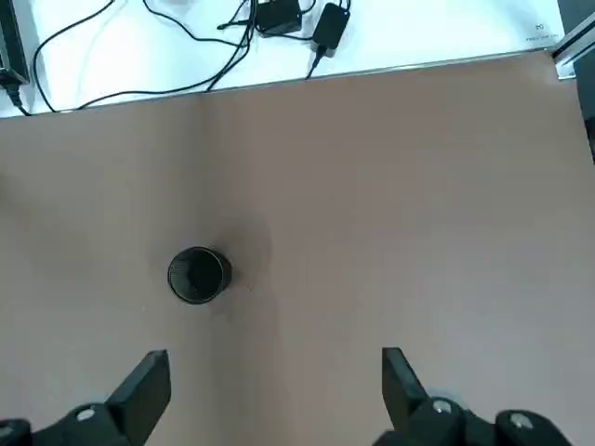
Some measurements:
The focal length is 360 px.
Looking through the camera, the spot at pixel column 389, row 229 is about twenty-six inches away.
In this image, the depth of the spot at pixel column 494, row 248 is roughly twenty-six inches.
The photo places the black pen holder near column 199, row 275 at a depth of twenty-five inches.
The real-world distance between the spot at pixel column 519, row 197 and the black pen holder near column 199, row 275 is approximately twenty-four inches.
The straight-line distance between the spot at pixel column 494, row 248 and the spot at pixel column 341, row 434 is seventeen inches.
